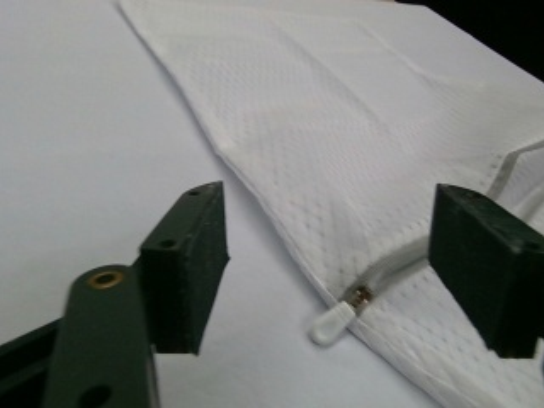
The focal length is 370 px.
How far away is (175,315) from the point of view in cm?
7.5

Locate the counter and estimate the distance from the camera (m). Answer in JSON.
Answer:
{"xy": [36, 128], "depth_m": 0.196}

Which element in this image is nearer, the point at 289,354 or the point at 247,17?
the point at 289,354

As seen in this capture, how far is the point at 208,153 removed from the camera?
0.709ft

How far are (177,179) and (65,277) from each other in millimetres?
71

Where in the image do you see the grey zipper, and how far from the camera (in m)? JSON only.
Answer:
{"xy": [391, 259], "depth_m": 0.170}

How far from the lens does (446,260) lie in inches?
3.73

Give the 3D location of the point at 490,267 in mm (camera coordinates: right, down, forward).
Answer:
(47, 14, 77)

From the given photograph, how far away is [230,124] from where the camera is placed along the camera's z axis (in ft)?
0.775

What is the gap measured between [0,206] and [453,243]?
0.175 metres

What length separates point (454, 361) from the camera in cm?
15.3

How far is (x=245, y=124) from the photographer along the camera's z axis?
0.241m

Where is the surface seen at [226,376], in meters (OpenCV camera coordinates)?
(-0.016, 0.064, 0.136)

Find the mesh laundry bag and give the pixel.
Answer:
(340, 111)

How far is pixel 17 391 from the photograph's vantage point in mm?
62

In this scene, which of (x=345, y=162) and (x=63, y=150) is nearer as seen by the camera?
(x=63, y=150)

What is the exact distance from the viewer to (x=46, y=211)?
16.5cm

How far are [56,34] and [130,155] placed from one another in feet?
0.424

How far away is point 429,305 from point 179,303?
0.437 feet

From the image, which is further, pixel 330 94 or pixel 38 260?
pixel 330 94
